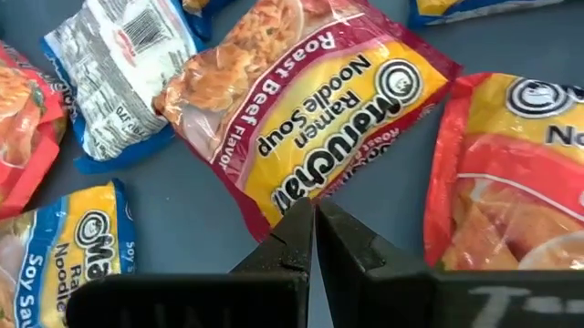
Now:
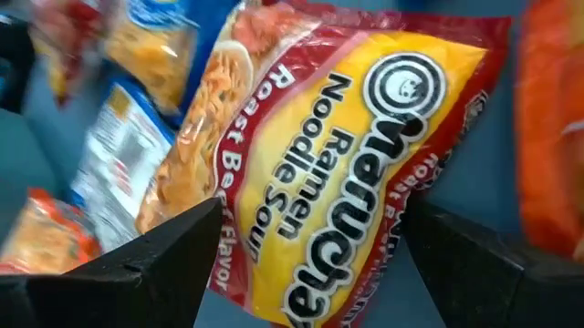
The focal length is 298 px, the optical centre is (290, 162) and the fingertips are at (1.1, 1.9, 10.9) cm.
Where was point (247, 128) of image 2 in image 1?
[292, 69]
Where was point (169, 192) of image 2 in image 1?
[197, 85]
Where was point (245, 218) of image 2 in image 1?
[270, 124]
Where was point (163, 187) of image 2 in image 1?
[192, 79]
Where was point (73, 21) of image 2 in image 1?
out of view
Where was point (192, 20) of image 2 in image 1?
out of view
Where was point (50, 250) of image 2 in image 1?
[2, 89]
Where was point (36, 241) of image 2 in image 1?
out of view
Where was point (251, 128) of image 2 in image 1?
[295, 70]
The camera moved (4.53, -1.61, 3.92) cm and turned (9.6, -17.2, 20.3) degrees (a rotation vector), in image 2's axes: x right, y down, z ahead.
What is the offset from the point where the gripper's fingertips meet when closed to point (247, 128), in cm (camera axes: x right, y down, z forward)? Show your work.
Match in image 1: (292, 69)
Lens distortion: small
With the camera's turn undone = (292, 69) rotated by (-9.6, 17.2, -20.3) degrees = (357, 108)
Parallax in x = 357 − 247 = 110 px
Pixels from centre = 357 − 290 = 67 px
Depth = (focal length × move right − pixels from centre × move ahead) ÷ parallax = (298 × 4.53 − 67 × 3.92) ÷ 110 = (1349.94 − 262.64) ÷ 110 = 1087.3 ÷ 110 = 9.9 cm
Right of the camera = (x − centre x) × depth ÷ focal length = (247 − 290) × 9.9 ÷ 298 = -1.4 cm
Down from the camera = (y − centre y) × depth ÷ focal length = (128 − 162) × 9.9 ÷ 298 = -1.1 cm
From the fingertips = (right, down, depth) − fingertips = (-1.4, -1.1, 9.9) − (1.1, 1.9, 10.9) = (-2.5, -3.0, -1.0) cm
Between the fingers? no
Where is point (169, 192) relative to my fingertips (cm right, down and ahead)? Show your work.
Match in image 1: (197, 85)
Lens distortion: small
With the camera's turn undone = (197, 85) rotated by (-9.6, 17.2, -20.3) degrees = (278, 157)
Parallax in x = 278 − 169 = 109 px
Pixels from centre = 278 − 290 = -12 px
Depth = (focal length × move right − pixels from centre × move ahead) ÷ parallax = (298 × 4.53 − (-12) × 3.92) ÷ 109 = (1349.94 − (-47.04)) ÷ 109 = 1396.98 ÷ 109 = 12.8 cm
Right of the camera = (x − centre x) × depth ÷ focal length = (169 − 290) × 12.8 ÷ 298 = -5.2 cm
Down from the camera = (y − centre y) × depth ÷ focal length = (192 − 162) × 12.8 ÷ 298 = 1.3 cm
From the fingertips = (right, down, depth) − fingertips = (-5.2, 1.3, 12.8) − (1.1, 1.9, 10.9) = (-6.3, -0.6, 1.9) cm
Between the fingers? no
